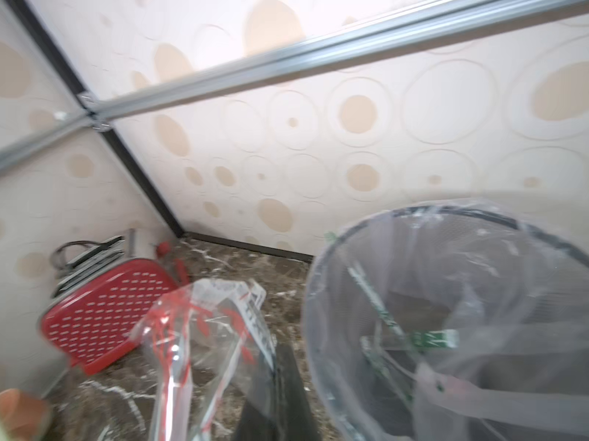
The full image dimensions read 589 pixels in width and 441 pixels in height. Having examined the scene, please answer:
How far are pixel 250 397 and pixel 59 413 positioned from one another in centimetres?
73.1

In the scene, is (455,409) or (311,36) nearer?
(455,409)

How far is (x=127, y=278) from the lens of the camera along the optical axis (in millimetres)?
484

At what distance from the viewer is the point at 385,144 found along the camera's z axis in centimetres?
40.6

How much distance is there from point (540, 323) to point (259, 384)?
275mm

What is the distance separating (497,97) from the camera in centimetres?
31.5

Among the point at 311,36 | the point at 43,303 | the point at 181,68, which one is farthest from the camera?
the point at 43,303

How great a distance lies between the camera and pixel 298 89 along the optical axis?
0.396 meters

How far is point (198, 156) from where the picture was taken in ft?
1.953

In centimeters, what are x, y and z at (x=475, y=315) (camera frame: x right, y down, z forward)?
(20.9, 10.4, 30.7)

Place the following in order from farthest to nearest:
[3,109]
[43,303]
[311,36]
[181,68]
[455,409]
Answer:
[43,303], [3,109], [181,68], [311,36], [455,409]

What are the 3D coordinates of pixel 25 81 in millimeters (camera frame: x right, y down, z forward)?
(-599, -289, 497)

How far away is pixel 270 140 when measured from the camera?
484 mm

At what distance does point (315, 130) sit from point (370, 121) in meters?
0.092

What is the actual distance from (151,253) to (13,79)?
0.456m

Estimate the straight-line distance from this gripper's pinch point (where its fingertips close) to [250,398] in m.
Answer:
0.029

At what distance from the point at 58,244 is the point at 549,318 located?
0.889 meters

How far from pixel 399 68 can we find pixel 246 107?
25.6cm

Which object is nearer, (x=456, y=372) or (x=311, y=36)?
(x=456, y=372)

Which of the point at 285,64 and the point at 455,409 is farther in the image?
the point at 285,64

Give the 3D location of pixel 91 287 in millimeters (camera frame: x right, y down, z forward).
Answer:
(-404, 125, 458)

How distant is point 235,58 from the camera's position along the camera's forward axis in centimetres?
39.4

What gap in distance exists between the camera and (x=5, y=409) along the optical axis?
0.436 m

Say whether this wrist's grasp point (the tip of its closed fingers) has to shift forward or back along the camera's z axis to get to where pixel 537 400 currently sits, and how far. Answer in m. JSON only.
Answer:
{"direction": "forward", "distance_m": 0.122}

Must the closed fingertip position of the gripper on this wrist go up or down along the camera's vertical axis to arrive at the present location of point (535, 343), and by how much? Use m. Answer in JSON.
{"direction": "down", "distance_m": 0.049}

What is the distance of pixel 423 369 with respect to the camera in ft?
0.977

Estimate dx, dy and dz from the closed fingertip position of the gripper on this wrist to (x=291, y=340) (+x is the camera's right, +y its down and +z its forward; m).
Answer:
(-0.002, 0.174, 0.401)
